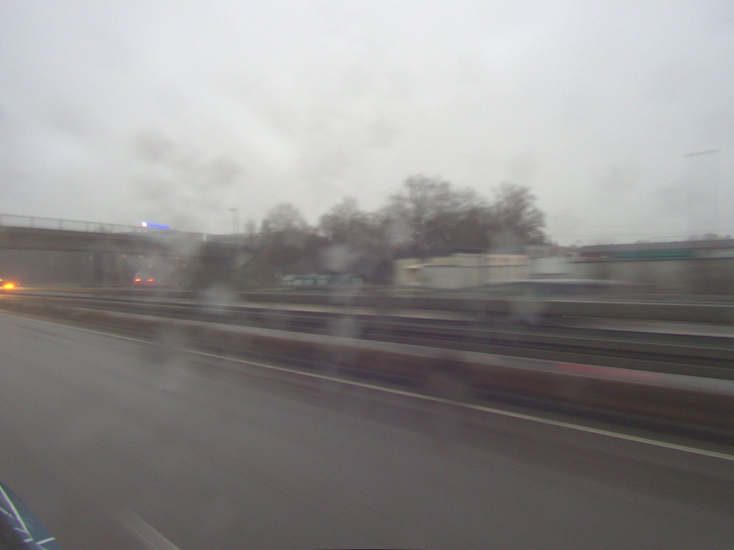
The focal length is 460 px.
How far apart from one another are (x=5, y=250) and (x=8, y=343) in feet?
168

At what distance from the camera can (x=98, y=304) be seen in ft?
53.0

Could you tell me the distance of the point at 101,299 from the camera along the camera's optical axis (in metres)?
18.2

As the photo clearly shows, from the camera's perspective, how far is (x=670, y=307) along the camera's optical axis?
4.99 m

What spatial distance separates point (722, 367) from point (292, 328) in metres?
6.67

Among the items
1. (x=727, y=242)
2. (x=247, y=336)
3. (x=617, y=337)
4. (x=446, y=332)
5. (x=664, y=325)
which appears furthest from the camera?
(x=727, y=242)

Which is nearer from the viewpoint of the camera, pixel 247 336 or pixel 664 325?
pixel 664 325

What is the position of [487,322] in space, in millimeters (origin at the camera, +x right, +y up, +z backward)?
(1867, -719, -7067)

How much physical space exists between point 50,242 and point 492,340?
54414 millimetres

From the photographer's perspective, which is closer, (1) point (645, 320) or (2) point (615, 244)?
(1) point (645, 320)

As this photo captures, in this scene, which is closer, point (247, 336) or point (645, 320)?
point (645, 320)

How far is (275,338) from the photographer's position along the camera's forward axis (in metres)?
11.2

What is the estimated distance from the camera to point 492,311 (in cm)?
649

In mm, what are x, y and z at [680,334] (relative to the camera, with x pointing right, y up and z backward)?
(3696, -685, -5356)

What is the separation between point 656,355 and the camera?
491 cm

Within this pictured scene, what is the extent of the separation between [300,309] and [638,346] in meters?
6.65

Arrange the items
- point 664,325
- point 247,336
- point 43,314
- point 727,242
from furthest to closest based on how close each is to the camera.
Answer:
point 727,242 → point 43,314 → point 247,336 → point 664,325

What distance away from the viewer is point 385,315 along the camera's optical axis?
8.21 meters

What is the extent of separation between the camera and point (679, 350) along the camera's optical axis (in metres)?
4.82

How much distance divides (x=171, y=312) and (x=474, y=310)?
8.94 meters

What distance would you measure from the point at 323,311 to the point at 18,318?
1724 cm

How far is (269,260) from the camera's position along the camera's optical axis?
213 ft

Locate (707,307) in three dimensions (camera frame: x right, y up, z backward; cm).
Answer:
(358, -33, -478)
